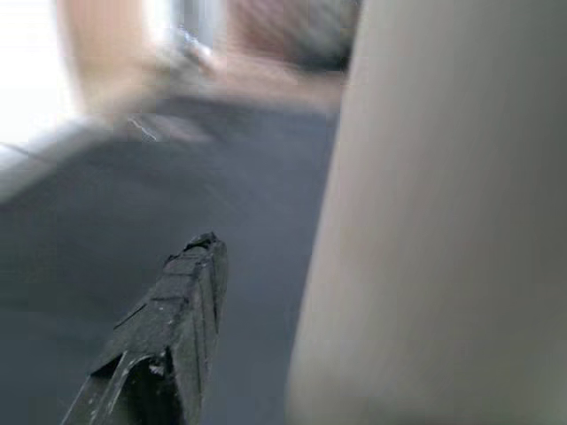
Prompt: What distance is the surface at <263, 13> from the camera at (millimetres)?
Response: 753 millimetres

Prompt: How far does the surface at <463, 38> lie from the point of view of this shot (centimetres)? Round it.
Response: 4 centimetres

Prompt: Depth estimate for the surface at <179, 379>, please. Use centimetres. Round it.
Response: 6 centimetres

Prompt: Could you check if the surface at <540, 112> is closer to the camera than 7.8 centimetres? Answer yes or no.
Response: Yes

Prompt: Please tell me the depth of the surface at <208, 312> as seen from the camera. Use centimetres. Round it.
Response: 8 centimetres

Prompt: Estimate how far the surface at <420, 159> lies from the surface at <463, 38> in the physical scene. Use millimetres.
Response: 14 millimetres

